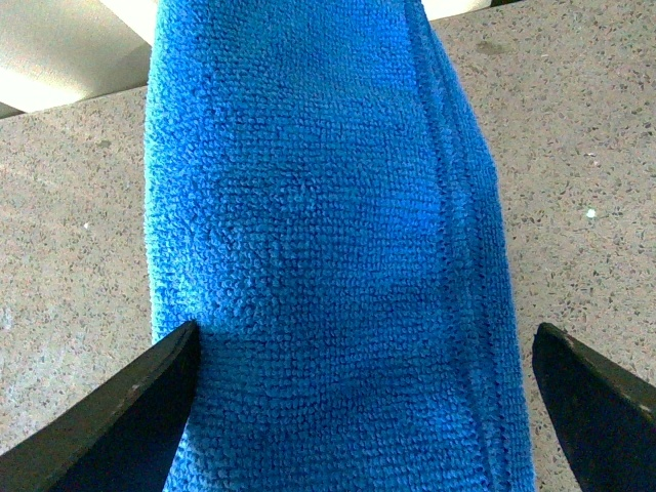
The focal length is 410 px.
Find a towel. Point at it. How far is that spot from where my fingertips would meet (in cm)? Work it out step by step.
Where the fingertips would meet: pixel (363, 338), depth ≈ 10.2 cm
Towel: pixel (324, 226), depth ≈ 10.0 cm
Ahead = object depth − fingertip depth = 10.0 − 10.2 = -0.2 cm
Right of the fingertips ≈ -1.0 cm
Down from the fingertips ≈ -2.8 cm
Distance = √(ahead² + right² + down²) = √((-0.2)² + (-1.0)² + (-2.8)²) = 3.0 cm
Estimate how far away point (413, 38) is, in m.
0.137
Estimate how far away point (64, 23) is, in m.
0.289
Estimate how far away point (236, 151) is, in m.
0.099
